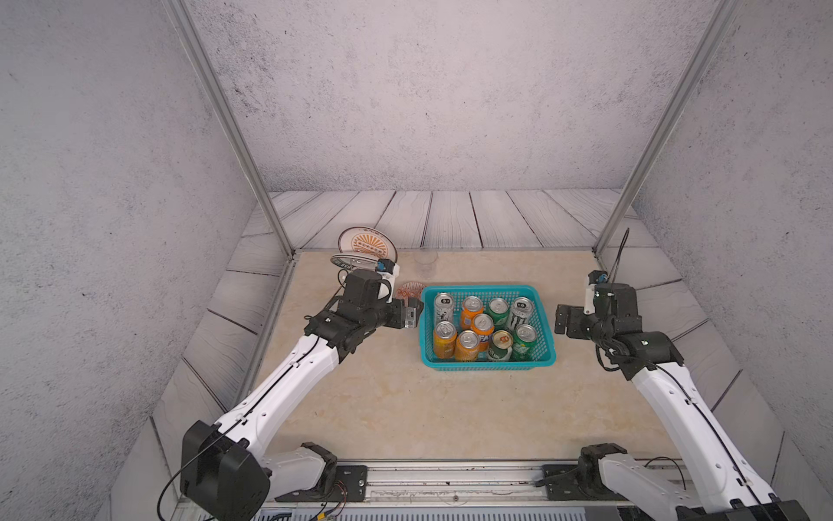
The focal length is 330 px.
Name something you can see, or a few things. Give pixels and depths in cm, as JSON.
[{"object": "clear glass cup", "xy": [427, 258], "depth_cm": 112.6}]
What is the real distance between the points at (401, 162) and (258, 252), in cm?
54.7
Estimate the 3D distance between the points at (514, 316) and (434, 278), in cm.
34.8
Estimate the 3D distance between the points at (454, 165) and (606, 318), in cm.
63.5
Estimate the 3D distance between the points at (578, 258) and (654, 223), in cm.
28.2
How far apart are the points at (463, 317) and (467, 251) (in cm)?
37.8
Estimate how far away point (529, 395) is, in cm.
89.1
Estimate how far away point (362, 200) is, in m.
1.102
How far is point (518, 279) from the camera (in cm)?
114.4
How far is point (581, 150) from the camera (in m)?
0.972
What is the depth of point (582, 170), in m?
1.022
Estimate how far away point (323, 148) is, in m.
0.969
